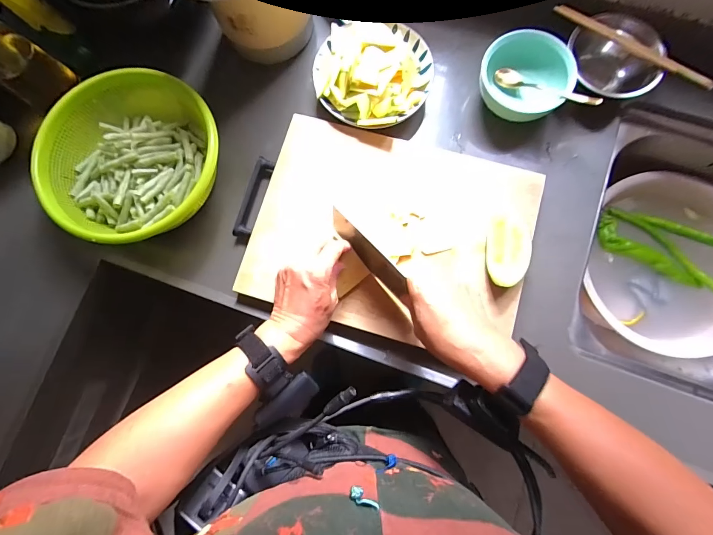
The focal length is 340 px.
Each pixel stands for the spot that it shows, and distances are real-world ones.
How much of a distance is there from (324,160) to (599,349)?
487mm

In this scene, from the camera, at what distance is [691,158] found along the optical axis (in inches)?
23.25

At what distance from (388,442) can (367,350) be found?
119 millimetres

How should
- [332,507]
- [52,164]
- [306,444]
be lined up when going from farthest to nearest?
1. [52,164]
2. [306,444]
3. [332,507]

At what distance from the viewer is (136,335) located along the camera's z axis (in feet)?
2.264

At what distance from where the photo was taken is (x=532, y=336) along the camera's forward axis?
46.5cm

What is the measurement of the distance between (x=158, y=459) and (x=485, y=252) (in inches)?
16.47

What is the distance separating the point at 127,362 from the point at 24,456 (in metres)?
0.211

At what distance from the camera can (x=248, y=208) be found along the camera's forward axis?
1.654ft

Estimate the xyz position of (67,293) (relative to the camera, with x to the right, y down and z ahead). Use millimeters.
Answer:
(-430, 39, 501)

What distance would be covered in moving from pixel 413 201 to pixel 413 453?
0.317 meters

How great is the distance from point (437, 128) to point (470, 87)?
77 mm

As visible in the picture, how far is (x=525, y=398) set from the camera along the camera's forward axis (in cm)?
27.6

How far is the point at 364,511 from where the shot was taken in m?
0.220

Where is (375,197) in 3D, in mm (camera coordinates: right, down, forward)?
(27, -100, 483)

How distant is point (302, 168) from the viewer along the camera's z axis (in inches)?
19.45

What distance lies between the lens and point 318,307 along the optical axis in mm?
354

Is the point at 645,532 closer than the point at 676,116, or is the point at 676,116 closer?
the point at 645,532

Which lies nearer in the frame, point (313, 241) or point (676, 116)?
point (313, 241)

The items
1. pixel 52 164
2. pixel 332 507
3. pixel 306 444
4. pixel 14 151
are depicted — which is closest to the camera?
pixel 332 507

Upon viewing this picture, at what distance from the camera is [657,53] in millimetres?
466

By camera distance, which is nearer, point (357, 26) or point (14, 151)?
point (357, 26)

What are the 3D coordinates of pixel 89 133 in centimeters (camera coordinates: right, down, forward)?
(-38.9, -19.5, 49.2)
